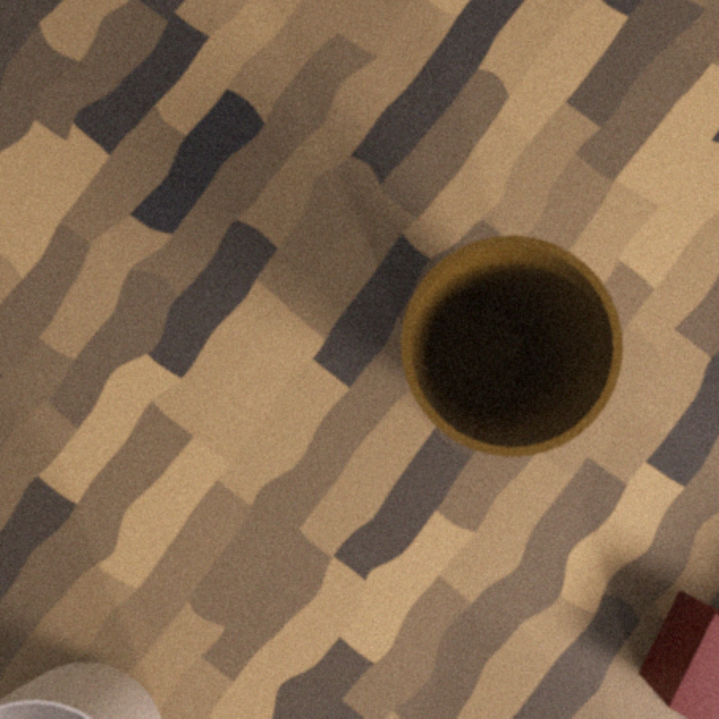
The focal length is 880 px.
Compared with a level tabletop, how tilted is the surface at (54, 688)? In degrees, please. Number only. 87
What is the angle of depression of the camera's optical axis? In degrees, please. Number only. 88
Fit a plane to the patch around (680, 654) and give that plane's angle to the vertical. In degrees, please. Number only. 0
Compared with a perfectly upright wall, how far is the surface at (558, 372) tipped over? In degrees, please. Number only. 6
